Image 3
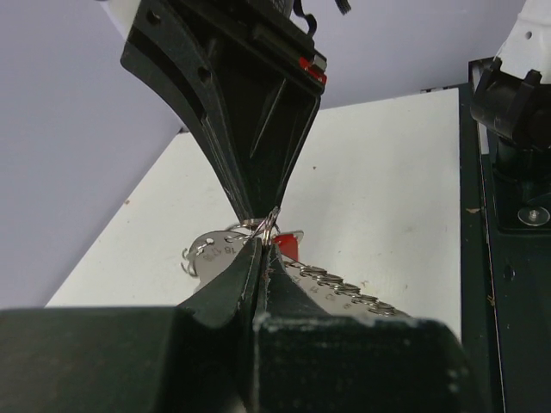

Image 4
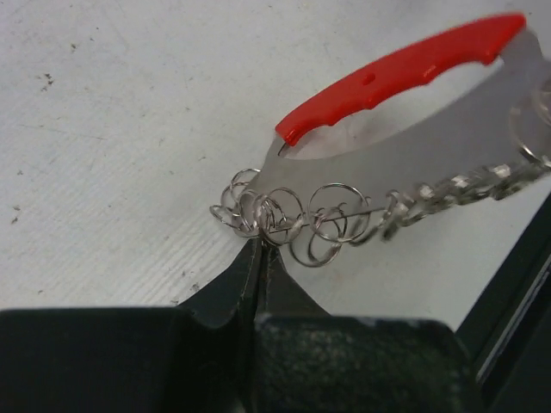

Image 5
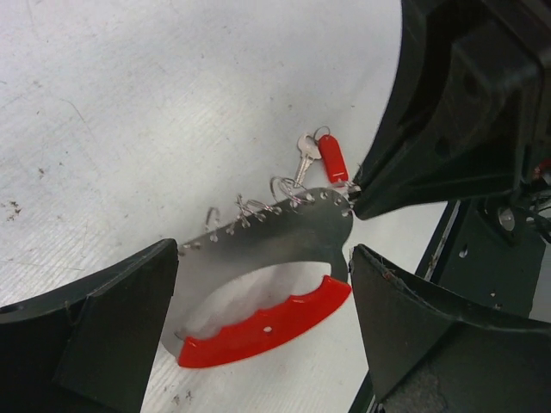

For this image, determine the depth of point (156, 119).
23.9 cm, roughly.
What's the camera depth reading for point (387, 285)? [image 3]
40.8 cm.
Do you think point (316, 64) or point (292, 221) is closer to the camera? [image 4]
point (292, 221)
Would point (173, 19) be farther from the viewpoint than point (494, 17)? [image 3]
No.
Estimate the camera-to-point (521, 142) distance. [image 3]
Around 35.8 cm.
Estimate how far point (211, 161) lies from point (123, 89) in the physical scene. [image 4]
That's roughly 6.8 cm.
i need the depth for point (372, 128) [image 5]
33.2 cm from the camera.
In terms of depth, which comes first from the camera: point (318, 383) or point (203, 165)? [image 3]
The nearer one is point (318, 383).
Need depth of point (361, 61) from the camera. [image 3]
Looks like 69.4 cm.
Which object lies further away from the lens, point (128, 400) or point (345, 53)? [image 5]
Looks like point (345, 53).
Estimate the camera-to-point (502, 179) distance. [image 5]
It's roughly 14.9 cm from the lens.
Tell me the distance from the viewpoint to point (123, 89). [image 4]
Roughly 19.7 cm.
